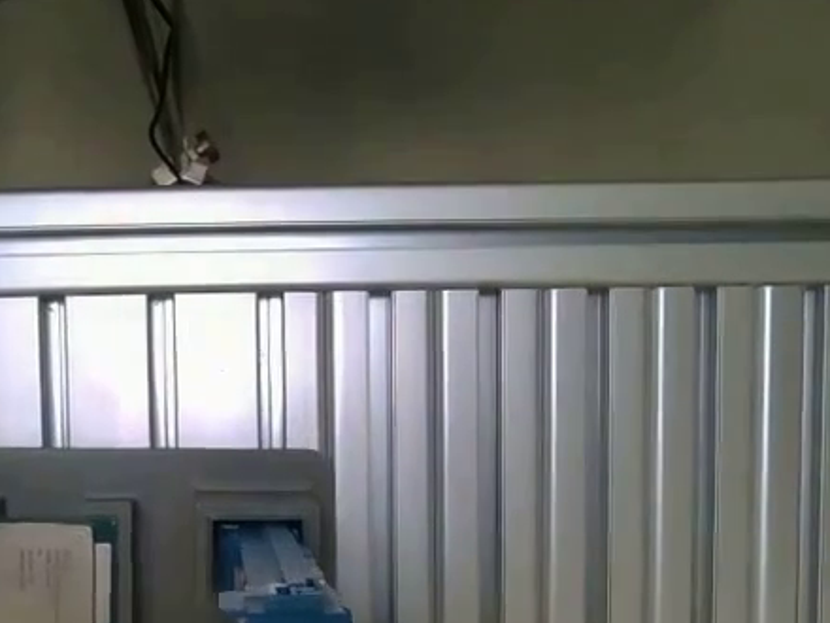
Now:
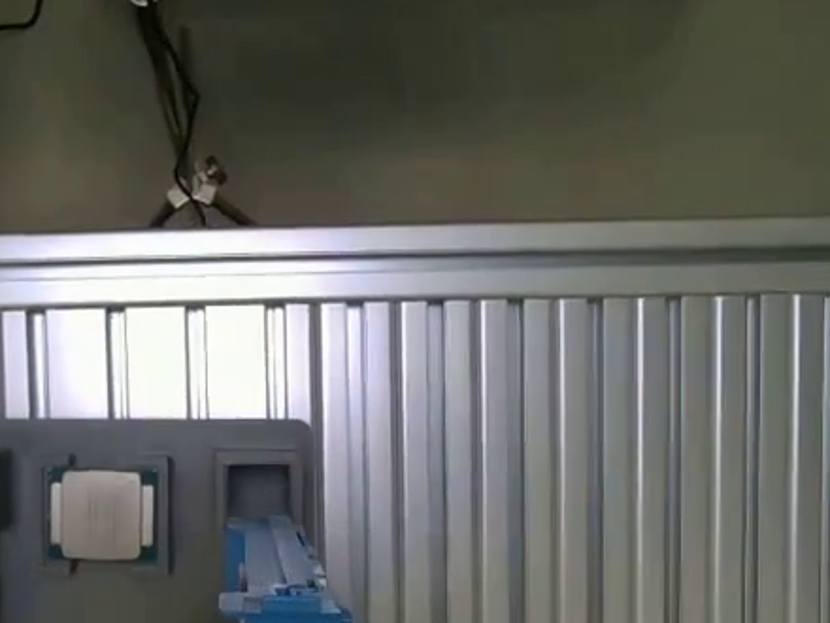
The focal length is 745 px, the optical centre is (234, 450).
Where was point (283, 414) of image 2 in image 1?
[281, 441]
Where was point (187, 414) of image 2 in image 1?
[151, 442]
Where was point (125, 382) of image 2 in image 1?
[66, 398]
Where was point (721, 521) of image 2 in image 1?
out of view
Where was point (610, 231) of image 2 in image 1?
[729, 189]
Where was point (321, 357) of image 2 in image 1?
[334, 363]
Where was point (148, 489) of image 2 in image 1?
[103, 549]
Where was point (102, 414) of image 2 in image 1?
[35, 442]
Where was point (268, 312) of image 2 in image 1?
[261, 303]
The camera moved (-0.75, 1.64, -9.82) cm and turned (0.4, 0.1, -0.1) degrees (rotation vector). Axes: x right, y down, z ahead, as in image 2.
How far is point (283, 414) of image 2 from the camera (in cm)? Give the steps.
Same point in image 1: (281, 441)
Lens distortion: small
Without the rotation = (281, 441) rotated by (-0.4, -0.1, 0.1) degrees = (280, 446)
Shift in y = 446 - 414 = 32 px
Pixels from centre = 446 - 450 = -4 px
Depth = (focal length * move down - pixels from centre * move ahead) / shift = (745 * 1.64 - (-4) * (-9.82)) / 32 = (1221.8 - 39.28) / 32 = 1182.52 / 32 = 37.0 cm
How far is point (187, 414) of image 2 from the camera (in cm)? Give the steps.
Same point in image 1: (151, 442)
Lens distortion: small
Without the rotation = (151, 442) rotated by (-0.4, -0.1, 0.1) degrees = (150, 447)
Shift in x = 150 - 187 = -37 px
Pixels from centre = 150 - 234 = -84 px
Depth = (focal length * move right - pixels from centre * move ahead) / shift = (745 * (-0.75) - (-84) * (-9.82)) / (-37) = (-558.75 - 824.88) / (-37) = -1383.63 / (-37) = 37.4 cm
